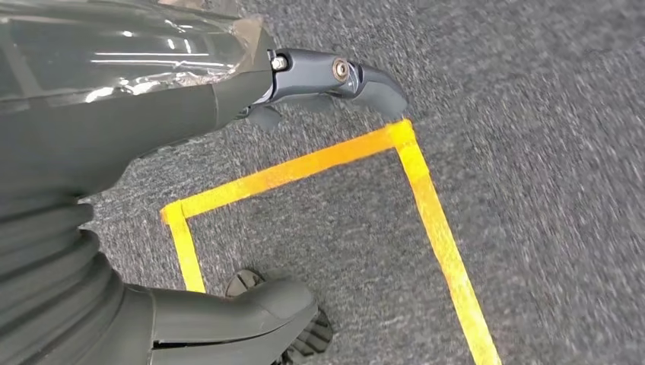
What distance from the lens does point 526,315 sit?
51.9cm

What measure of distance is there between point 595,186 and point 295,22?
0.595 metres

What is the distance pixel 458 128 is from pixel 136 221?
61.5 cm

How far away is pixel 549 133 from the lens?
0.546 meters

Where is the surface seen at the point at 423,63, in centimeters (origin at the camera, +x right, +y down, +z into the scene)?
(17.9, -22.0, 58.7)

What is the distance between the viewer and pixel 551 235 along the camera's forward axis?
52.7 centimetres

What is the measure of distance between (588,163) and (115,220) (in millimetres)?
844

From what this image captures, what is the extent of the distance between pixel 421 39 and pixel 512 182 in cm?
29.7

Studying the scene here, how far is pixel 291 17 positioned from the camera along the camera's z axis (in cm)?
62.6

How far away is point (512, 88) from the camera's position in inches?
22.13

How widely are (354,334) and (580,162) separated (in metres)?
0.471

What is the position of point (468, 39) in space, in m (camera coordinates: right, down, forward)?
(0.258, -0.262, 0.582)

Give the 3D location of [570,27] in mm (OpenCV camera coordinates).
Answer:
(430, -275, 563)

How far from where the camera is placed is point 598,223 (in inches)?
20.44

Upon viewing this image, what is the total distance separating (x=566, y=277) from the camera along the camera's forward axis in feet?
1.696

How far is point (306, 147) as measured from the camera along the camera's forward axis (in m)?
0.597

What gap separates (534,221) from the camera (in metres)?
0.533

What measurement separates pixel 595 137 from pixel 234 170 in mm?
621
